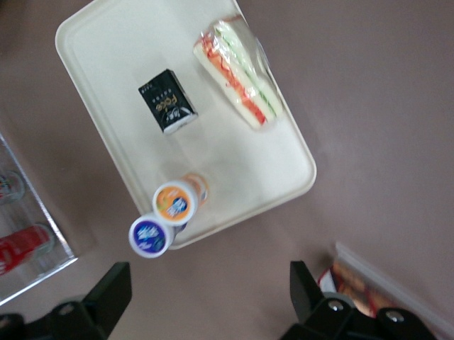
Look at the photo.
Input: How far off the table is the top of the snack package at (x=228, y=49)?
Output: Its top is 9.8 centimetres up.
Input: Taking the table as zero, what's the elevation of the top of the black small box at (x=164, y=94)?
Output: Its top is 3.2 centimetres up.
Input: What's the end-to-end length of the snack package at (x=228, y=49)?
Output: I'd put the snack package at (x=228, y=49) at 13.8 centimetres.
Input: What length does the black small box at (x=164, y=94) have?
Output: I make the black small box at (x=164, y=94) about 7.5 centimetres.
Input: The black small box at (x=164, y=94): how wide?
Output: Approximately 5.3 centimetres.
